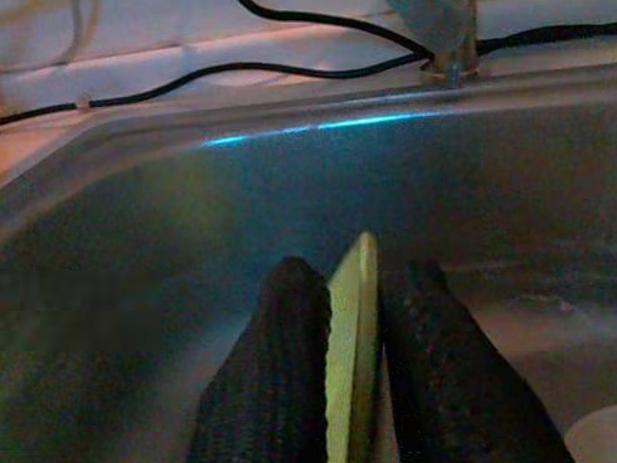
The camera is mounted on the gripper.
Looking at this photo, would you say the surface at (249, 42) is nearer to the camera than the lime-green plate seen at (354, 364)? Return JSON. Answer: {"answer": false}
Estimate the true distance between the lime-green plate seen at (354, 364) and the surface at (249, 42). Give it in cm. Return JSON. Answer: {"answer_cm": 33.3}
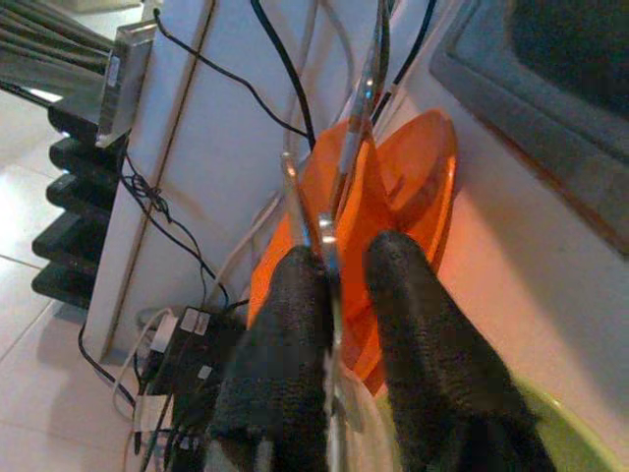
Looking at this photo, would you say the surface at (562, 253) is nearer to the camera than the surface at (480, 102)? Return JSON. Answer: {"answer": true}
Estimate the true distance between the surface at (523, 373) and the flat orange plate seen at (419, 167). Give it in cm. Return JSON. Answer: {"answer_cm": 16.1}
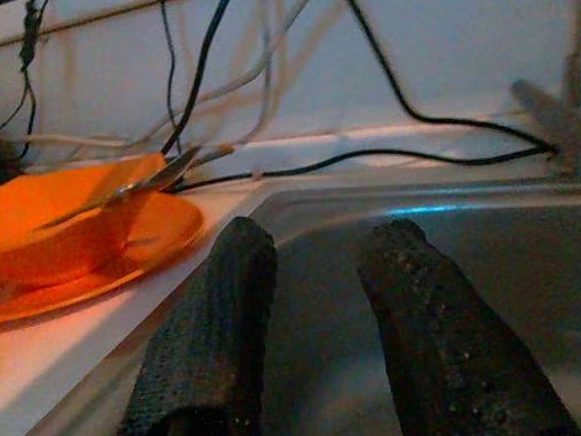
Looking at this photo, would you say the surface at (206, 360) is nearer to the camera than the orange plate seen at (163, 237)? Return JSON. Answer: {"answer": true}
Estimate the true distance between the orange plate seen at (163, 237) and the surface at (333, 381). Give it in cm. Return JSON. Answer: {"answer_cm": 18.4}
